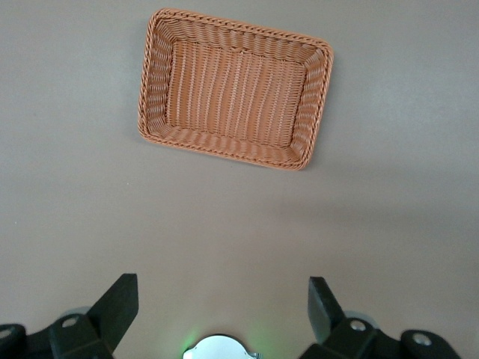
**Before I do anything, I need to know how wide the brown woven wicker basket at (233, 90) is.
a. 0.529 m
b. 0.217 m
c. 0.339 m**
c.

